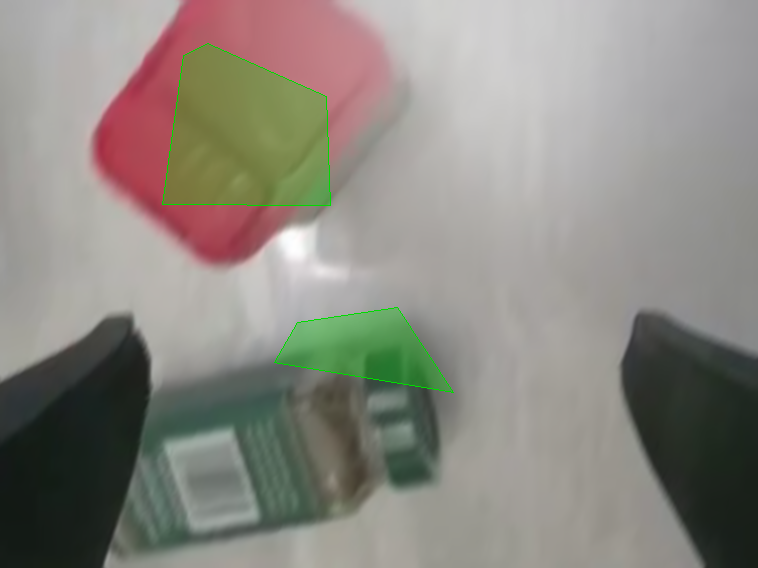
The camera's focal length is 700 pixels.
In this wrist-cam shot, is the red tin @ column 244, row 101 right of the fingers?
no
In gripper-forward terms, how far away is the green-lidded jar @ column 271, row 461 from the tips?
2.7 inches
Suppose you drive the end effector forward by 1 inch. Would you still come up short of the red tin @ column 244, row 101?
yes
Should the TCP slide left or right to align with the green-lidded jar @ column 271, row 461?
left
